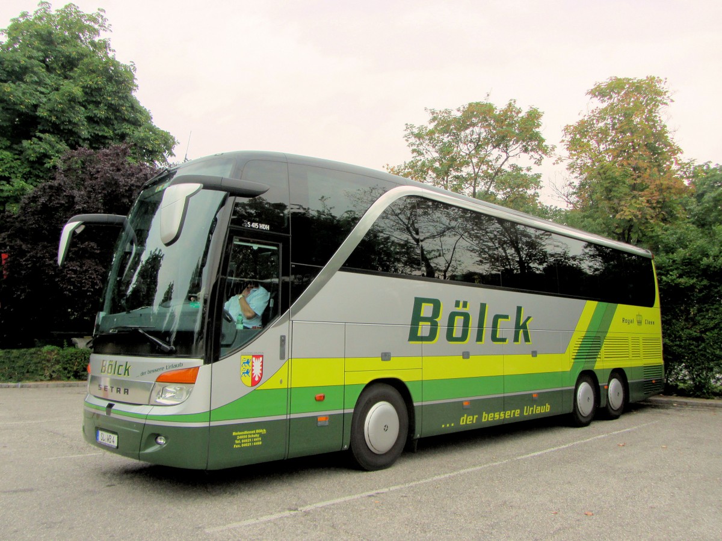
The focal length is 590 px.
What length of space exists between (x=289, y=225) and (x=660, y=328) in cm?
1113

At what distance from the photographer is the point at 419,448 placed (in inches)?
346

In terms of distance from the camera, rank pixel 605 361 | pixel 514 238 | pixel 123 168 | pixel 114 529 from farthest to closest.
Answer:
pixel 123 168 > pixel 605 361 > pixel 514 238 > pixel 114 529

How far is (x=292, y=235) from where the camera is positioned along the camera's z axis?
254 inches

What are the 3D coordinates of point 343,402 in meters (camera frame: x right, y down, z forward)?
(-0.20, 1.53, 6.80)

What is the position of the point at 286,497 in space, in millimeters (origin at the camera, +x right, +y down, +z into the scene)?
(-754, 2287, 5898)

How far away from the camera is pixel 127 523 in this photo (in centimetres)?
494

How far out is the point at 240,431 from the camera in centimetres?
577

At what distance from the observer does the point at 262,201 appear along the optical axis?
247 inches

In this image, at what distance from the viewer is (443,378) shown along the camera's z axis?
26.5ft

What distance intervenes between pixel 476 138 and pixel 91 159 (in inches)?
670

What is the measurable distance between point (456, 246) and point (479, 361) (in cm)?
175

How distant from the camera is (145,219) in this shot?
6641mm

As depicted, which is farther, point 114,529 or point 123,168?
point 123,168

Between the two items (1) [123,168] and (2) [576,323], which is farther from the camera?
(1) [123,168]

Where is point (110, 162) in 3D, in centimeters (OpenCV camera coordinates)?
(-774, -334, 1809)

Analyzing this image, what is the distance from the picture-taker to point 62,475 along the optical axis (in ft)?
21.5

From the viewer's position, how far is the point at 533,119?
27.4 m

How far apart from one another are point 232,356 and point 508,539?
2.99 meters

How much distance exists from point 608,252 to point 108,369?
1003cm

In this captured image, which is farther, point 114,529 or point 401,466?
point 401,466

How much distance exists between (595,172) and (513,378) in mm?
12689

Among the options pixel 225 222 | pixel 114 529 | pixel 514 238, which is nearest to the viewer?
pixel 114 529
